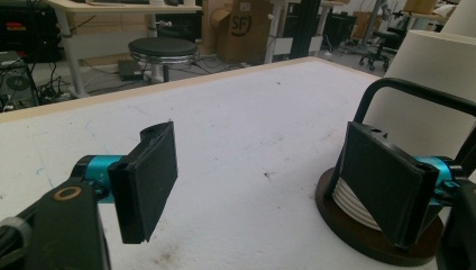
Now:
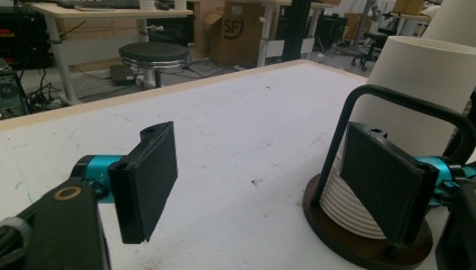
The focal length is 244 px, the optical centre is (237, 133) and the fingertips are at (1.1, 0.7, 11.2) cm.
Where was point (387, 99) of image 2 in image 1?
[407, 92]
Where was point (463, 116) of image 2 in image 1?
out of view
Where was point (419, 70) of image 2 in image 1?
[440, 63]
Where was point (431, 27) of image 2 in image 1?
[450, 23]
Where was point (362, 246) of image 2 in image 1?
[375, 239]
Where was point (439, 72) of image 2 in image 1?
[461, 66]
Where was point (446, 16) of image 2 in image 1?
[465, 13]
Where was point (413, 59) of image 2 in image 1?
[436, 52]
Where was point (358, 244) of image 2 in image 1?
[371, 237]
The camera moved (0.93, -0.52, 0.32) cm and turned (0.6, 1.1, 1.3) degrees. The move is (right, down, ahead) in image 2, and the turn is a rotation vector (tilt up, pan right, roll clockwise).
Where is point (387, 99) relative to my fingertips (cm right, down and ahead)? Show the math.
Same point in image 1: (407, 92)
Lens distortion: small
With the camera's turn undone = (407, 92) rotated by (-0.6, -1.1, -1.3) degrees = (399, 91)
Parallax in x = 399 - 387 = 12 px
Pixels from centre = 399 - 237 = 162 px
Depth = (focal length * move right - pixels from centre * move ahead) / parallax = (244 * 0.93 - 162 * 0.32) / 12 = (226.92 - 51.84) / 12 = 175.08 / 12 = 14.6 cm
Right of the camera = (x - centre x) * depth / focal length = (387 - 237) * 14.6 / 244 = 9.0 cm
Down from the camera = (y - centre y) * depth / focal length = (99 - 133) * 14.6 / 244 = -2.0 cm
From the fingertips = (right, down, depth) - fingertips = (9.0, -2.0, 14.6) - (1.1, 0.7, 11.2) = (7.9, -2.7, 3.4) cm
Is that point where the fingertips would close? no
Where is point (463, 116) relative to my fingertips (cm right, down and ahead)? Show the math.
Same point in image 1: out of view, so can't triangulate
Depth ~ 11.9 cm
Right of the camera ~ 11.2 cm
Down from the camera ~ -0.9 cm
From the fingertips = (right, down, depth) - fingertips = (11.2, -0.9, 11.9) - (1.1, 0.7, 11.2) = (10.1, -1.6, 0.7) cm
Is that point where the fingertips would close? no
